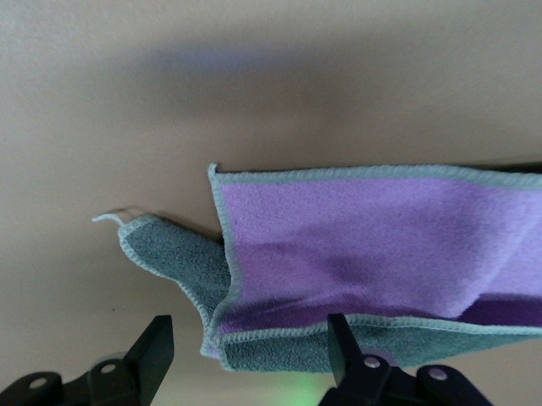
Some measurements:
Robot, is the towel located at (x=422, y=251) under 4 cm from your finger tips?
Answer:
no
